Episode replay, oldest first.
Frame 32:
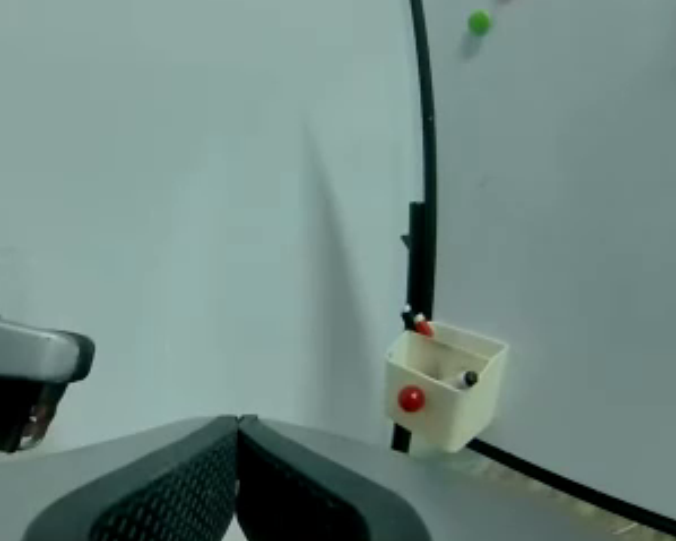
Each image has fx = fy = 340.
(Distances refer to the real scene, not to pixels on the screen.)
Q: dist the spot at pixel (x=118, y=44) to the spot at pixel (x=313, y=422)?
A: 43.1 inches.
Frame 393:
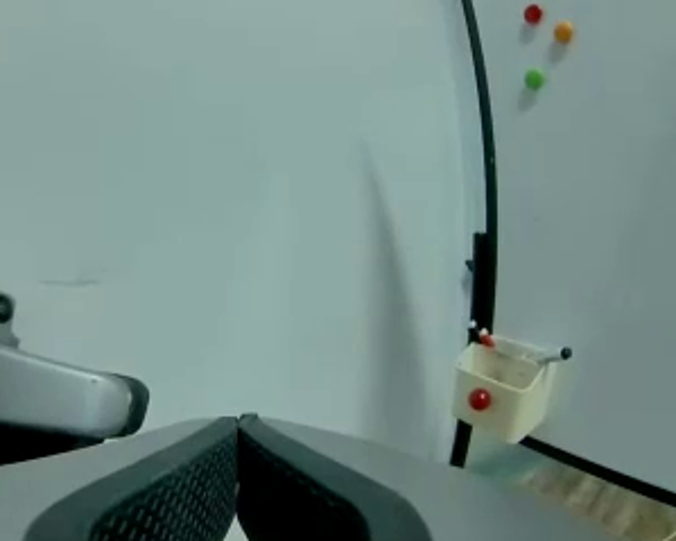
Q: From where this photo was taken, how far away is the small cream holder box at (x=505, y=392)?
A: 17.7 inches.
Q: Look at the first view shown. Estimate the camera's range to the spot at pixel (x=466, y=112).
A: 16.3 inches.
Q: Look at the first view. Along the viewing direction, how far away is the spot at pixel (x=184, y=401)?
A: 27.9 inches.
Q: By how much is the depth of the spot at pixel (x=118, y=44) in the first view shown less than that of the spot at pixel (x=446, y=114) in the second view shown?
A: 26.2 inches.
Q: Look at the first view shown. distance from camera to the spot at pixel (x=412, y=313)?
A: 18.0 inches.
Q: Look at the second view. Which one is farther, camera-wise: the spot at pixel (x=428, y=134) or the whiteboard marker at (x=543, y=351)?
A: The spot at pixel (x=428, y=134).
